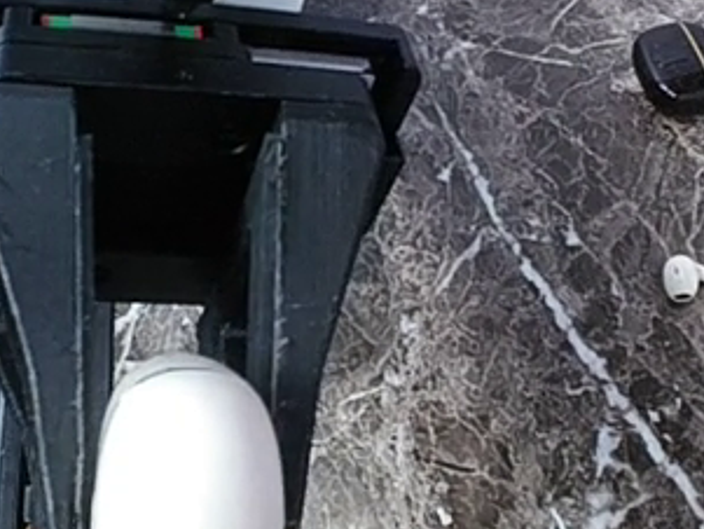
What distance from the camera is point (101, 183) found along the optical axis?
141 mm

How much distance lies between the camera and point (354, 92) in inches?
5.71

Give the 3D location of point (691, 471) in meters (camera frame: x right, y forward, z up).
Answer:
(0.130, 0.282, -0.079)

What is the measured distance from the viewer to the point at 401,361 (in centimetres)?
33.7

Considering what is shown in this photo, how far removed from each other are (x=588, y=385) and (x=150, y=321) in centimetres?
20.2

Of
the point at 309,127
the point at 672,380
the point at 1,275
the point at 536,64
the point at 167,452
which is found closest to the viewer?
the point at 167,452

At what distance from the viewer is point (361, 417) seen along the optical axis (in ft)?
1.073

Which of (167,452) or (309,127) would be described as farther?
(309,127)

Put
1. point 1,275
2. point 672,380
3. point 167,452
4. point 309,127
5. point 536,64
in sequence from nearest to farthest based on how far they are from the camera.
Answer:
point 167,452 → point 1,275 → point 309,127 → point 672,380 → point 536,64

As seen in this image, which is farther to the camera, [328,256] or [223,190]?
[223,190]

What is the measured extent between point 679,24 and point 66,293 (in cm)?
35.4

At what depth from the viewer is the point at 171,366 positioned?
0.097 meters

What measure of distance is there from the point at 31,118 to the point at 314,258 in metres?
0.050

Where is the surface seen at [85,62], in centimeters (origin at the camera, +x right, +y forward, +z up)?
(-4.4, 12.6, 3.4)

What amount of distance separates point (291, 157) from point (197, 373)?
48 millimetres

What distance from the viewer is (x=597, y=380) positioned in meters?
0.312

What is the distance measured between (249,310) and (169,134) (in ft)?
0.116

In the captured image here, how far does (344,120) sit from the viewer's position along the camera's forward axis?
139 mm

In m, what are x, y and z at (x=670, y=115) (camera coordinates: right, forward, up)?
(0.158, 0.369, 0.067)

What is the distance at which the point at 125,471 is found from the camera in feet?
0.283

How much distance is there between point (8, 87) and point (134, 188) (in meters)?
0.034

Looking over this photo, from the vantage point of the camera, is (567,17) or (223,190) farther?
(567,17)

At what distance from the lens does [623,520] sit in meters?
0.279
